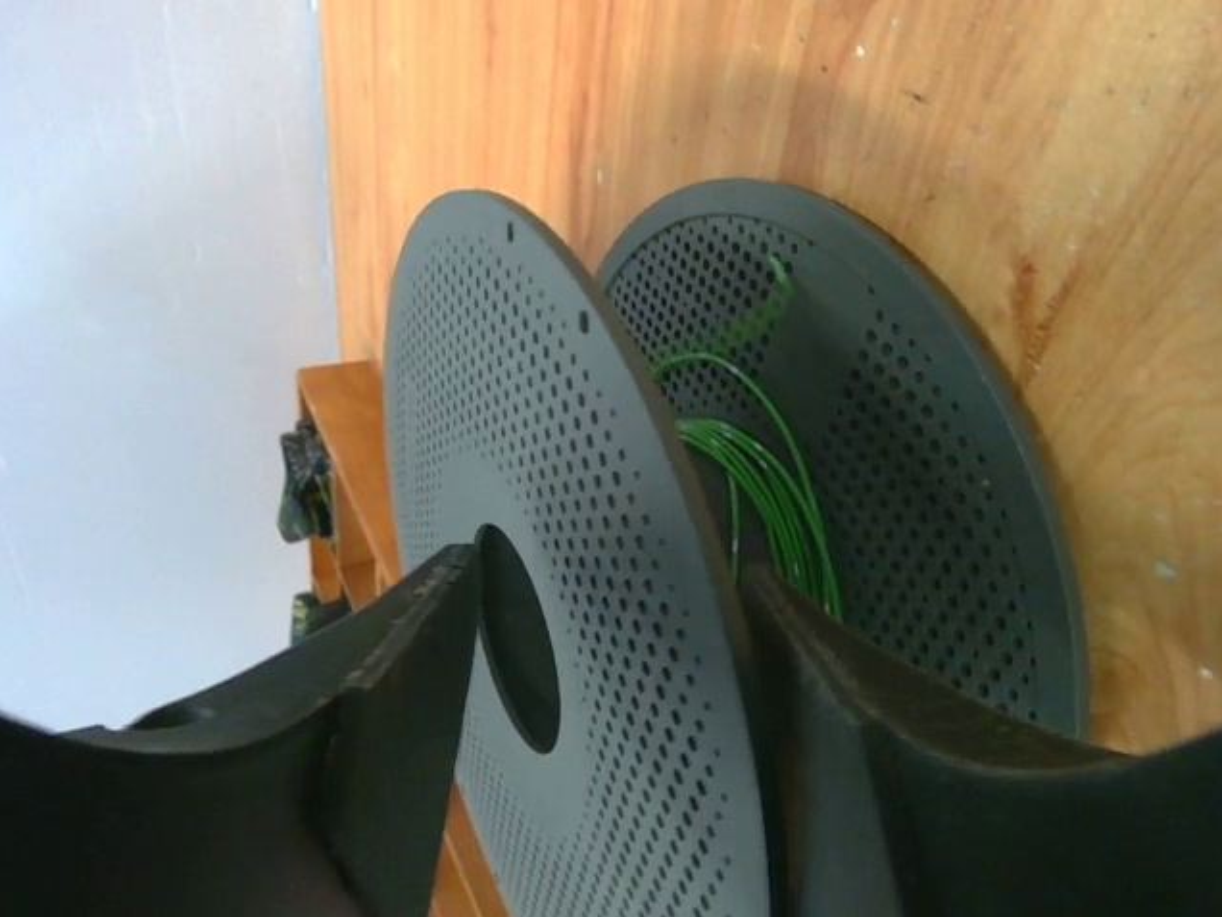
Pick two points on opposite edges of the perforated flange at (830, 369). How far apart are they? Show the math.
Actual size ≈ 14.0 cm
Opposite edges: (693, 187), (1086, 707)
Size in pixels = √((1086 - 693)² + (707 - 187)²) = 652 px
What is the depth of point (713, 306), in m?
0.201
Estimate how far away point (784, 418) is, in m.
0.185
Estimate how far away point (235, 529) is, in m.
0.664
